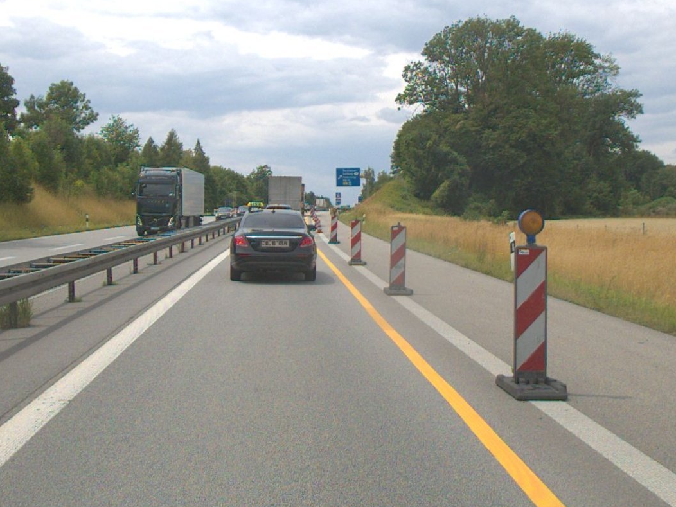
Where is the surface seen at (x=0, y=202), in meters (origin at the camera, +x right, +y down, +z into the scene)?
(-22.49, -3.20, 68.11)

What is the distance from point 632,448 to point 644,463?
39 centimetres

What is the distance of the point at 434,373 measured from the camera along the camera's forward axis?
9851mm

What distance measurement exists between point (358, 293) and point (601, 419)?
1132 cm

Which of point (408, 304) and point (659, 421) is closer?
point (659, 421)

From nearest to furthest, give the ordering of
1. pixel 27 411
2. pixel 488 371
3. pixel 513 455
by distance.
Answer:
pixel 513 455 < pixel 27 411 < pixel 488 371

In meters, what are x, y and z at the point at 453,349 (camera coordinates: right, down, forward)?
(1.25, 0.99, 11.47)

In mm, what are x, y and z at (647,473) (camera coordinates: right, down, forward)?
(1814, 1228, 6256)

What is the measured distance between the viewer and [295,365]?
33.6 ft

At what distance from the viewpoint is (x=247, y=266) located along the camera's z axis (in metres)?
20.4

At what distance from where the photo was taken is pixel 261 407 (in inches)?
318

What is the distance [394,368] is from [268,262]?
34.6 ft

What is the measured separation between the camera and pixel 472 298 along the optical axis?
18.0 m

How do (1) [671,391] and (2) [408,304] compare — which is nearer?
(1) [671,391]

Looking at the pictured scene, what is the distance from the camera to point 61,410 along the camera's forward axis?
7.76 m

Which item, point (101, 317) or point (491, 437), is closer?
point (491, 437)

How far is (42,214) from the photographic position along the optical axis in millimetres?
74010

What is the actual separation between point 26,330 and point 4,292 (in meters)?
1.54

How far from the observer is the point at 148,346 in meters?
11.5

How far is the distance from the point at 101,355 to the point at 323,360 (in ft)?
7.59

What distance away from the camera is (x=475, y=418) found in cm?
786

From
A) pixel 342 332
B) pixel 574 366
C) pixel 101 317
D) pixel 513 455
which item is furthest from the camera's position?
pixel 101 317

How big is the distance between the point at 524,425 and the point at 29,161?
68728 mm
